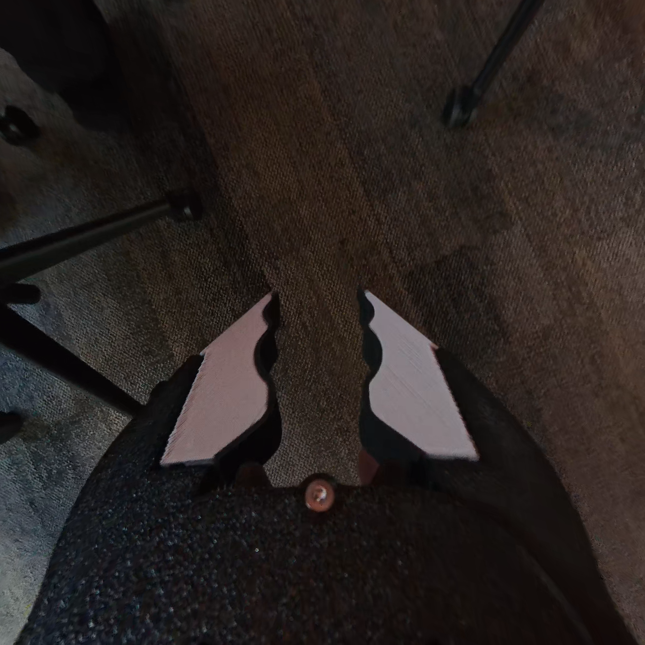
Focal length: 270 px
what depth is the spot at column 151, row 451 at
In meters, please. 0.063 m.
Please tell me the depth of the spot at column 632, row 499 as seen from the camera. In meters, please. 0.558 m.
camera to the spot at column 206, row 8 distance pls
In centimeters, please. 55.1 cm.
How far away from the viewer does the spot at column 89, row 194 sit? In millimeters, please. 578 mm.
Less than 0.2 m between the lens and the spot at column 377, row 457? Yes.
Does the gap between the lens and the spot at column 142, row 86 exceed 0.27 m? Yes.
